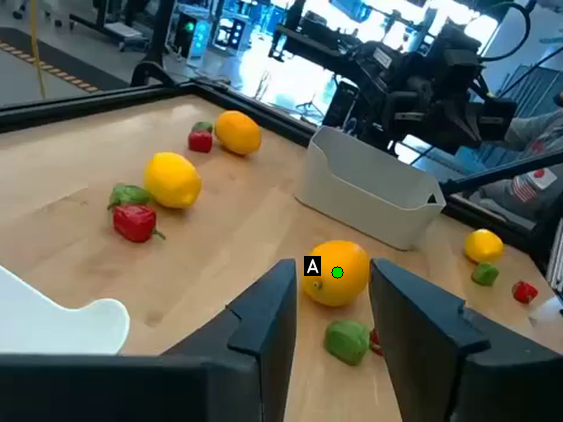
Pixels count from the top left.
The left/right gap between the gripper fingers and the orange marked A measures 2.3 centimeters right.
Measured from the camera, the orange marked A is 32.2 centimeters away.
